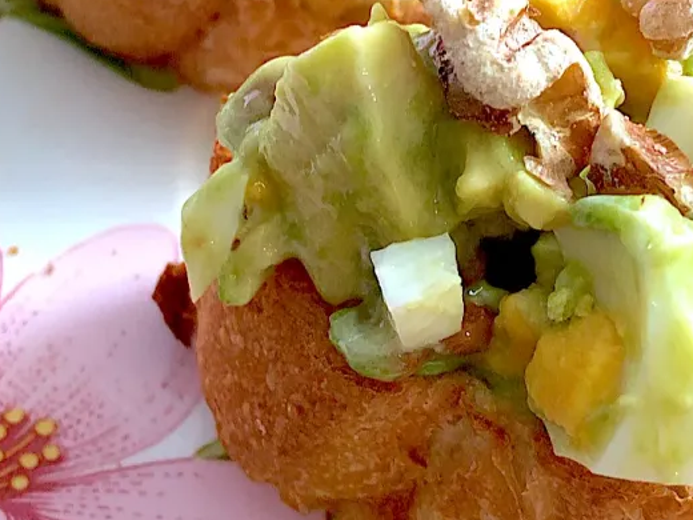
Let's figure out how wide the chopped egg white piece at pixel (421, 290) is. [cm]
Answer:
0.8 centimeters
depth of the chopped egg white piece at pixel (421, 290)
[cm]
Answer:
20.1 centimeters
